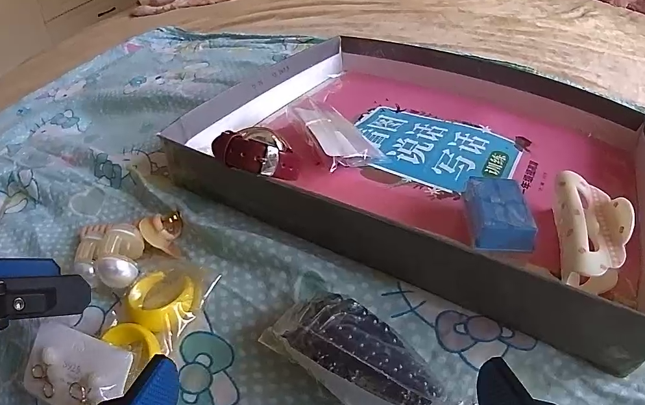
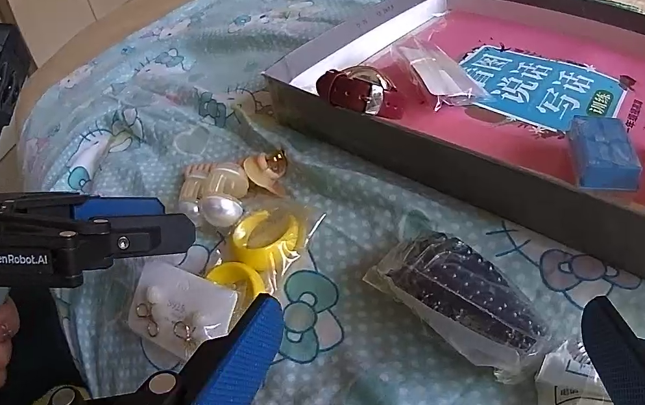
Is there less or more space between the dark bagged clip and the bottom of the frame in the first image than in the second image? less
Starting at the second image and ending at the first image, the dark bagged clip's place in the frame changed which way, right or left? left
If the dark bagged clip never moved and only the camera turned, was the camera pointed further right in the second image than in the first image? no
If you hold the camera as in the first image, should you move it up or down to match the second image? down
